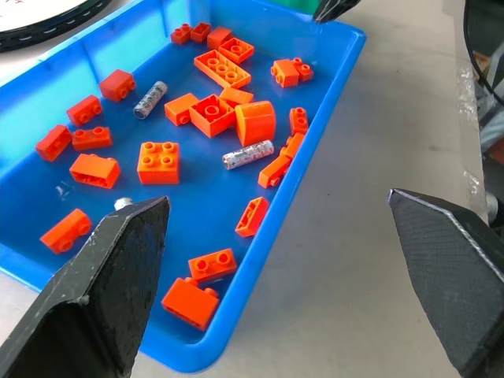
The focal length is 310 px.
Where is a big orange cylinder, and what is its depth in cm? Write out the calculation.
Position in the image: (256, 120)
Opposite edges: (252, 102), (258, 141)
Apparent size = √((258 − 252)² + (141 − 102)²) = 39 px
Actual size ≈ 3.4 cm
Depth = focal length × actual size / apparent size = 310 × 3.4 / 39 = 27.0 cm
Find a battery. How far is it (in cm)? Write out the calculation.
Position in the image: (246, 155)
Opposite edges: (224, 163), (273, 145)
Apparent size = √((273 − 224)² + (163 − 145)²) = 52 px
Actual size ≈ 4.6 cm
Depth = focal length × actual size / apparent size = 310 × 4.6 / 52 = 27.4 cm
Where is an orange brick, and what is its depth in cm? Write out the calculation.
Position in the image: (158, 167)
Opposite edges: (138, 163), (179, 163)
Apparent size = 179 − 138 = 41 px
Actual size ≈ 3.1 cm
Depth = focal length × actual size / apparent size = 310 × 3.1 / 41 = 23.4 cm
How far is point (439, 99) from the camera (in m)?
0.365
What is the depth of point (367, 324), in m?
0.208
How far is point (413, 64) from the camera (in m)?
0.400
